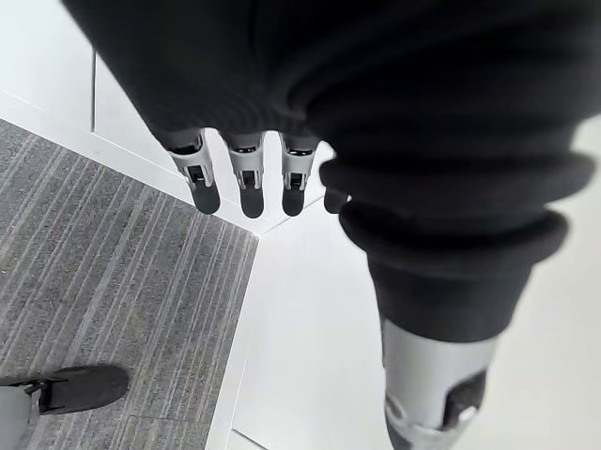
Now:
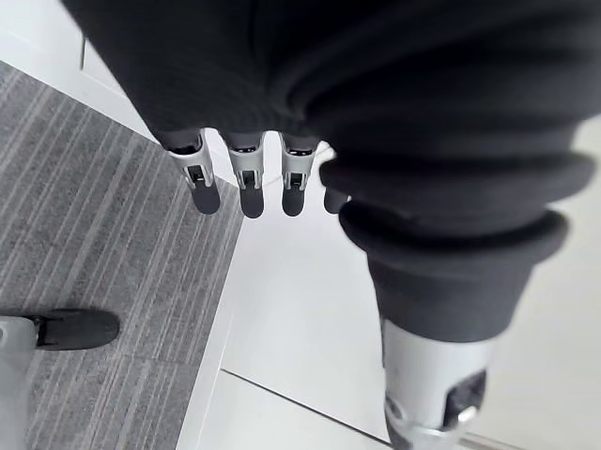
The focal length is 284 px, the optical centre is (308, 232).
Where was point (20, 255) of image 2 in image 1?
[29, 314]
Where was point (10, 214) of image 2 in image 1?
[22, 273]
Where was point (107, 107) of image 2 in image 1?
[119, 164]
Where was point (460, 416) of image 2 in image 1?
on the gripper
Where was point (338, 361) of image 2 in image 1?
[356, 427]
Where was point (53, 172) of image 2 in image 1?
[66, 228]
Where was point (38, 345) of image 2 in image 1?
[42, 410]
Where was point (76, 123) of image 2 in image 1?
[89, 180]
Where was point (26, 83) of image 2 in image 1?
[42, 146]
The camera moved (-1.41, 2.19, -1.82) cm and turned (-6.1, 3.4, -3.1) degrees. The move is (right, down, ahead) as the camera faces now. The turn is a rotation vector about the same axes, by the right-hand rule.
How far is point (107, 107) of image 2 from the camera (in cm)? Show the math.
Same point in image 1: (119, 164)
Lens distortion: small
Corrected for the turn = (119, 164) rotated by (6.1, -3.4, 3.1) degrees = (92, 116)
Parallax in x = 92 − 107 = -15 px
Pixels from centre = 92 − 308 = -216 px
Depth = (focal length × move right − pixels from centre × move ahead) ÷ parallax = (284 × (-1.41) − (-216) × (-1.82)) ÷ (-15) = (-400.44 − 393.12) ÷ (-15) = -793.56 ÷ (-15) = 52.9 cm
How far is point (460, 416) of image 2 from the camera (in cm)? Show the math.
Same point in image 1: it moves with the camera, so can't triangulate
Depth ≈ 6.2 cm
